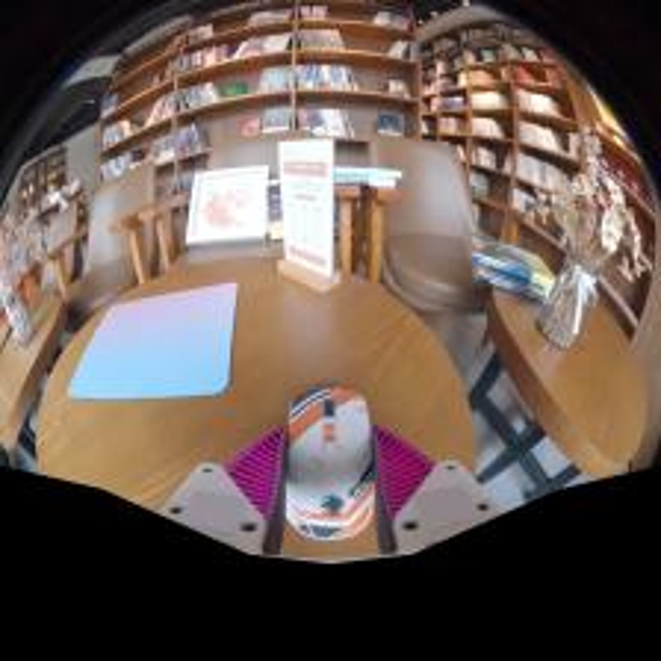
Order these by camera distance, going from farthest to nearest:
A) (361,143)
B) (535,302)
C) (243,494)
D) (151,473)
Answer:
(361,143), (535,302), (151,473), (243,494)

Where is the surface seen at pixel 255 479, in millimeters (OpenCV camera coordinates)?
(-31, 62, 91)

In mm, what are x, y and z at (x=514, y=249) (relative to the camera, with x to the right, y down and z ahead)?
(429, -187, 465)

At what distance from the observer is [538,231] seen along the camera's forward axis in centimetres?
139.1

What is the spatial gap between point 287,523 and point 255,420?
9.7cm

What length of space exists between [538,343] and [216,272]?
0.542m

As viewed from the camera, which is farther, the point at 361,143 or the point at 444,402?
the point at 361,143

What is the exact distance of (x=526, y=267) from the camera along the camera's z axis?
1.290ft

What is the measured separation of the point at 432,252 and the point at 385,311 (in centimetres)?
52.9

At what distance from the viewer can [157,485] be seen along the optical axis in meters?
0.150

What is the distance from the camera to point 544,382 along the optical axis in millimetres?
240

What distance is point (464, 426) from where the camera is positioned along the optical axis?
0.207 meters

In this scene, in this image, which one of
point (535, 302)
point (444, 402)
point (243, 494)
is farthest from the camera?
point (535, 302)

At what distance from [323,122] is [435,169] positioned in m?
0.981

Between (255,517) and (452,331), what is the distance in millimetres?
1269

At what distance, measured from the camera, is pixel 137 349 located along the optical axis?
0.267 m

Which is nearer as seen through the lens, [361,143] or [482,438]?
[482,438]

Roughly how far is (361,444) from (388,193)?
1.920ft

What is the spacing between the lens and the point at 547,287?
0.375m

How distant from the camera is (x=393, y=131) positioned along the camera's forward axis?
1414mm

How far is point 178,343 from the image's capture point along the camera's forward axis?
11.01 inches

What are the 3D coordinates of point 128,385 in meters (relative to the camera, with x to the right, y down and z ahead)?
(-0.234, 0.064, 0.224)

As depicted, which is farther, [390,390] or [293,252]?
[293,252]
